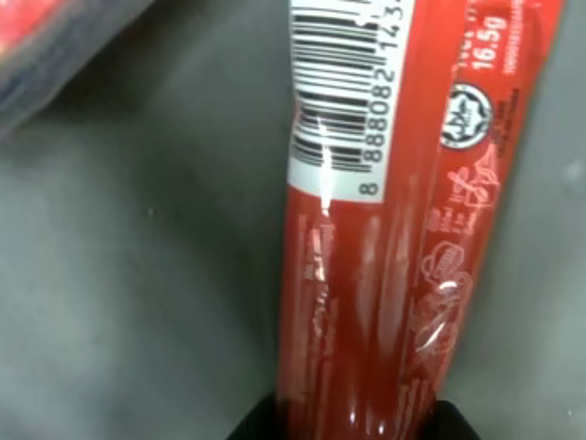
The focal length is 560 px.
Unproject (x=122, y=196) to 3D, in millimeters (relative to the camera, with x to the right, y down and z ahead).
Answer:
(-24, -3, 83)

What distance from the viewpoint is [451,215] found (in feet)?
0.251

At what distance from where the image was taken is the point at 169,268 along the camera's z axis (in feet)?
0.288

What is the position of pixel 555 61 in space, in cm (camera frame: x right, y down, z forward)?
(3.8, -2.3, 7.7)

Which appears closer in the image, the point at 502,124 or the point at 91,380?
the point at 502,124

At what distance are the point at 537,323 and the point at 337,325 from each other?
0.127 ft

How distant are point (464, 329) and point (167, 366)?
0.050 m

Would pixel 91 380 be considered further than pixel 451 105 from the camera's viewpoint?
Yes

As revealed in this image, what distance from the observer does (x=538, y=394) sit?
0.098m

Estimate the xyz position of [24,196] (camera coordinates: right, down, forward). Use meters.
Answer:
(-0.037, -0.003, 0.083)

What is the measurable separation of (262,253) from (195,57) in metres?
0.030

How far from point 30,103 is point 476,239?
0.059 meters

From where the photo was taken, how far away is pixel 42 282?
8.8 centimetres

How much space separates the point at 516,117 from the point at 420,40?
0.018 metres

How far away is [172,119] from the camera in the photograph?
0.080 metres

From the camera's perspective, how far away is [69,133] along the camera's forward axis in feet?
0.263

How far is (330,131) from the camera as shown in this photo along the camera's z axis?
72mm

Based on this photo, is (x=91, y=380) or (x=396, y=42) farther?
(x=91, y=380)

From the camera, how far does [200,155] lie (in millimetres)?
82

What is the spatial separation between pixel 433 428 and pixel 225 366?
35 mm

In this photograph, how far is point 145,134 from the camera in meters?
0.080
